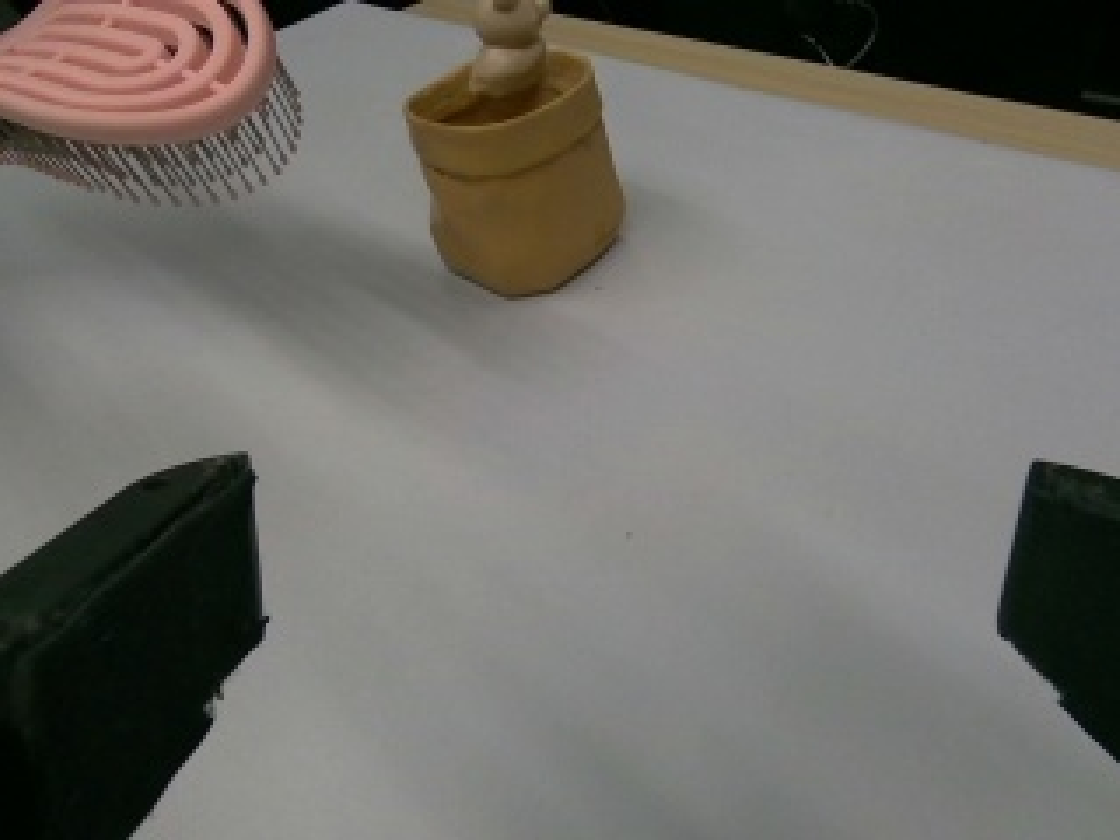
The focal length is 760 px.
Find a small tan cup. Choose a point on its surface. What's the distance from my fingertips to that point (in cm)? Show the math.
Where the fingertips would meet: pixel (611, 464), depth ≈ 11.2 cm
Small tan cup: pixel (512, 152), depth ≈ 27.7 cm
Ahead = object depth − fingertip depth = 27.7 − 11.2 = 16.5 cm
Right of the fingertips ≈ -2.3 cm
Down from the fingertips ≈ -10.4 cm
Total distance = √(ahead² + right² + down²) = √(16.5² + (-2.3)² + (-10.4)²) = 19.6 cm
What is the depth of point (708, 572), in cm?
22.2
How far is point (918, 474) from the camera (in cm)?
23.7
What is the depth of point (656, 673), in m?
0.20
